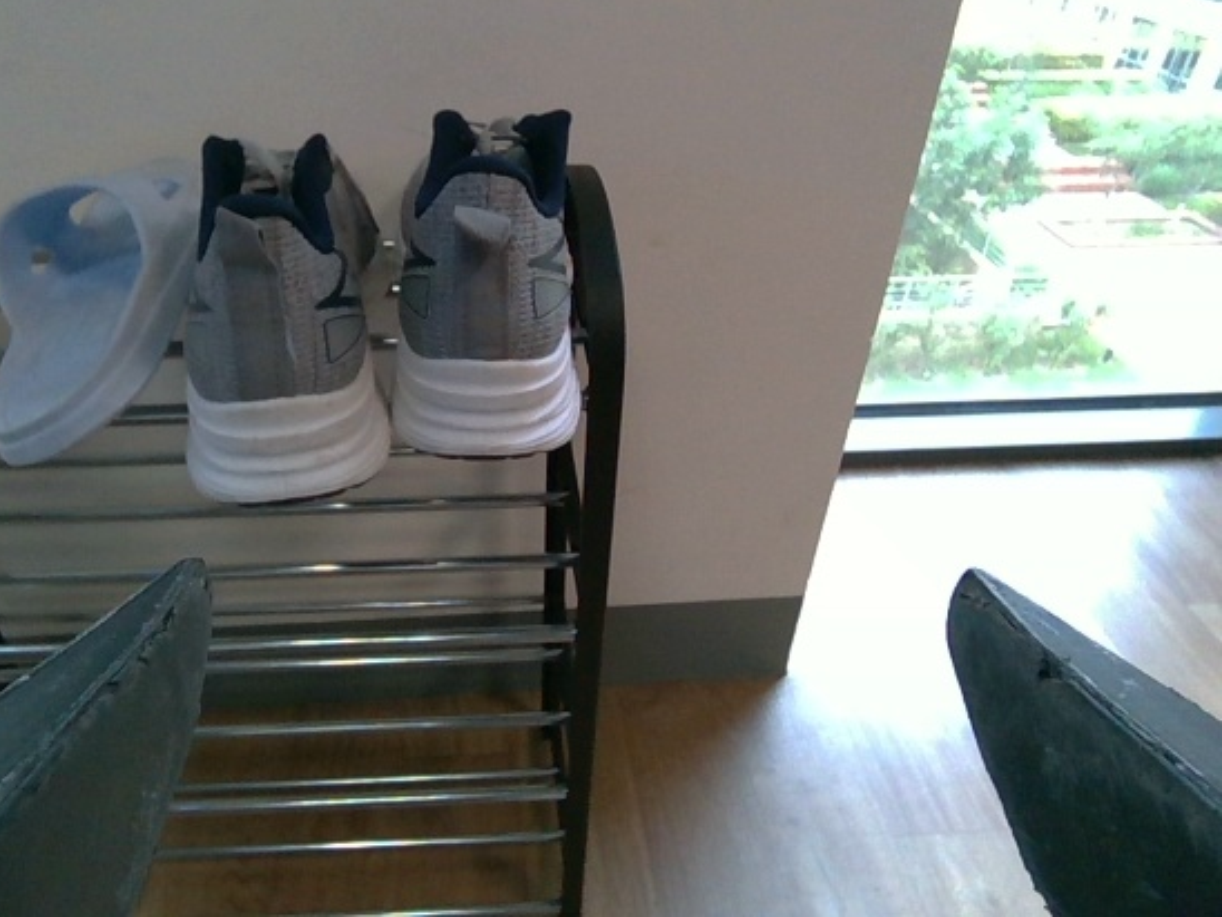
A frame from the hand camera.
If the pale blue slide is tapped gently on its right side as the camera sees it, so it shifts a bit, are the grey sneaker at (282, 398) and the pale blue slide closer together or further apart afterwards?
Further apart
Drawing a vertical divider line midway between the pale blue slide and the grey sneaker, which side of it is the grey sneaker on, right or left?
Right
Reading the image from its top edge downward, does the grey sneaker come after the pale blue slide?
Yes
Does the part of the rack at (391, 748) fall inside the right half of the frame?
No
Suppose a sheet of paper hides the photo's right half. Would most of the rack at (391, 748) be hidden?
No
